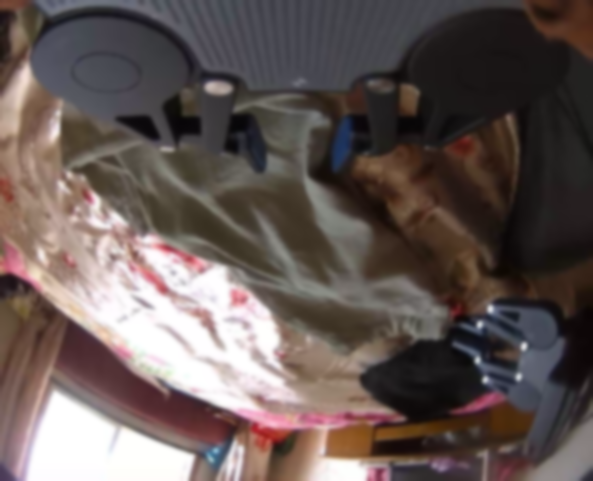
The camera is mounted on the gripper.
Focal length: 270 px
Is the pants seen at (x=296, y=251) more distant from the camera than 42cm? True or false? False
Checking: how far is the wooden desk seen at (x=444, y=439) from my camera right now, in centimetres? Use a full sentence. Looking through the camera, the wooden desk seen at (x=444, y=439) is about 91.3cm away.
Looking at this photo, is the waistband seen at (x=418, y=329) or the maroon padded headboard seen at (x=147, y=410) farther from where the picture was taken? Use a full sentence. Seen from the camera, of the waistband seen at (x=418, y=329) and the maroon padded headboard seen at (x=147, y=410) the further one is the maroon padded headboard.
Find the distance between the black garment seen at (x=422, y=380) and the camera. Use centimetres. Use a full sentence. The black garment seen at (x=422, y=380) is at a depth of 36.2cm.
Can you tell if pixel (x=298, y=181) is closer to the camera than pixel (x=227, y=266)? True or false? True
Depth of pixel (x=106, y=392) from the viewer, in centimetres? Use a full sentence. Pixel (x=106, y=392) appears at a camera distance of 141.0cm.
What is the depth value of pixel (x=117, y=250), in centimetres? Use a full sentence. The camera sees pixel (x=117, y=250) at a depth of 36.9cm.
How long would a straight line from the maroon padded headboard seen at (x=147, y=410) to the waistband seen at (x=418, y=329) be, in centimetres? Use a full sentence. The distance from the maroon padded headboard seen at (x=147, y=410) to the waistband seen at (x=418, y=329) is 219.3cm.
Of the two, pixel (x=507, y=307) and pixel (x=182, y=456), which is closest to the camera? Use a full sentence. Pixel (x=507, y=307) and pixel (x=182, y=456) differ in depth, and the closer of them is pixel (x=507, y=307).
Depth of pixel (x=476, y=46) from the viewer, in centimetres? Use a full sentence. By my estimate, pixel (x=476, y=46) is 3.7cm from the camera.
